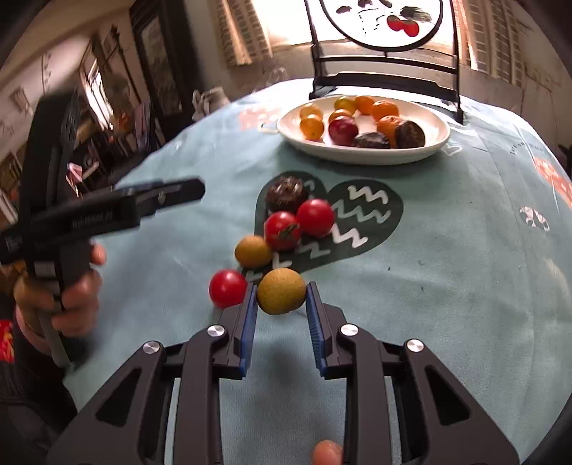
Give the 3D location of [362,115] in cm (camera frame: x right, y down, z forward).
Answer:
(13.9, -20.7, 33.0)

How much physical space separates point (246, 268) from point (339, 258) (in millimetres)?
74

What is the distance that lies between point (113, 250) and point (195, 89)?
154.2 centimetres

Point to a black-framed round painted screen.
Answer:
(386, 21)

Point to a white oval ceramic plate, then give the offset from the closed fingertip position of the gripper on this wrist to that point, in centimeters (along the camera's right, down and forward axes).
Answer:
(361, 152), offset (7.4, -11.5, 6.4)

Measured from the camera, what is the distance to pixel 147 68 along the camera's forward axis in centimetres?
115.8

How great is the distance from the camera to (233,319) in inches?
3.49

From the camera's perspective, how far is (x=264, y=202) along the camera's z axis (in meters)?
0.225

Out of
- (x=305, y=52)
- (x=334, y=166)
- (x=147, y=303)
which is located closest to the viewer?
(x=147, y=303)

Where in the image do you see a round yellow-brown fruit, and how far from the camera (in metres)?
(281, 290), 0.110 metres

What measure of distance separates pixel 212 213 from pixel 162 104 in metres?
1.827

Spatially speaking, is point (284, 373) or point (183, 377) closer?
point (183, 377)

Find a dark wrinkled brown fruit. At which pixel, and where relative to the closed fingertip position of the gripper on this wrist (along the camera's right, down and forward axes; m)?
(286, 193), offset (0.002, -0.073, 0.070)

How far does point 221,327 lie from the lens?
7.9 cm

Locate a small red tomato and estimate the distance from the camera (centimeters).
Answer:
(227, 288), 14.0 centimeters

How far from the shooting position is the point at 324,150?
8.52 inches

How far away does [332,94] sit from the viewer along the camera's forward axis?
1.517 feet

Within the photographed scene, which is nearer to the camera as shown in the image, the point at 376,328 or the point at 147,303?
the point at 376,328

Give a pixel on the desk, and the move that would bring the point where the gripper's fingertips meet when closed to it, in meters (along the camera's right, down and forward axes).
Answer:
(446,286), offset (0.114, 0.001, -0.008)

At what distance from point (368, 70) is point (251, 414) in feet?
4.096

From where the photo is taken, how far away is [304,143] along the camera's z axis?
0.225 meters

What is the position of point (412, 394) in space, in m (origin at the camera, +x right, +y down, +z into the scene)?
(0.039, 0.049, 0.045)

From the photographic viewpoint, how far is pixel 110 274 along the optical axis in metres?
0.203
